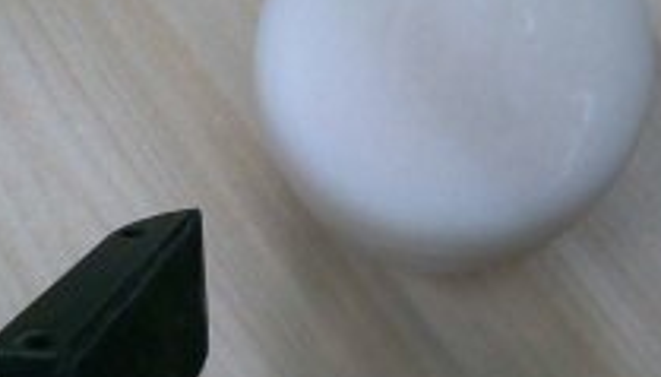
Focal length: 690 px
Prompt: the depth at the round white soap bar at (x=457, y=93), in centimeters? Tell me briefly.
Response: Roughly 10.1 cm.

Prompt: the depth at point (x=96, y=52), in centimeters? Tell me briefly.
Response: Roughly 15.1 cm.

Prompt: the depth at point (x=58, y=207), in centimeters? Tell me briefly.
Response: Roughly 14.6 cm.

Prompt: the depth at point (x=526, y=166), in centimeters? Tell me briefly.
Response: Roughly 9.8 cm.

